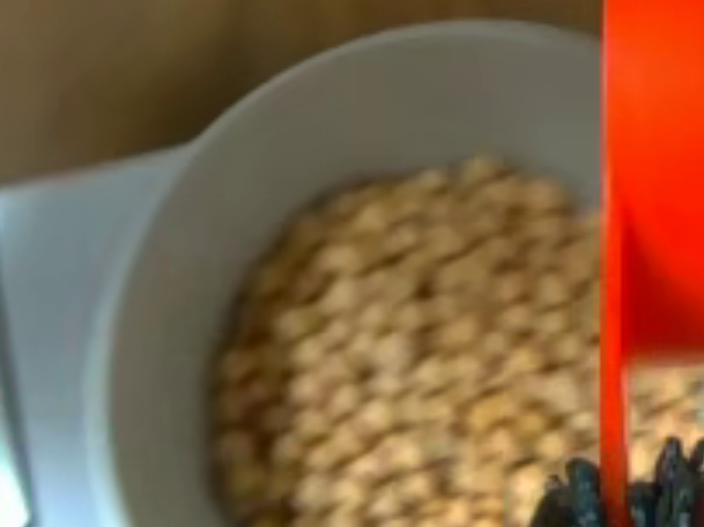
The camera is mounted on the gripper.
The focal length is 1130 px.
Out of the spot at (251,480) and the spot at (74,71), which is closer in? the spot at (251,480)
Quick one: depth of the spot at (109,227)? No need to be exact. Write numbers in words. twenty-six centimetres
please estimate depth for the spot at (19,362)
No need to be exact. Write numbers in words. twenty-five centimetres
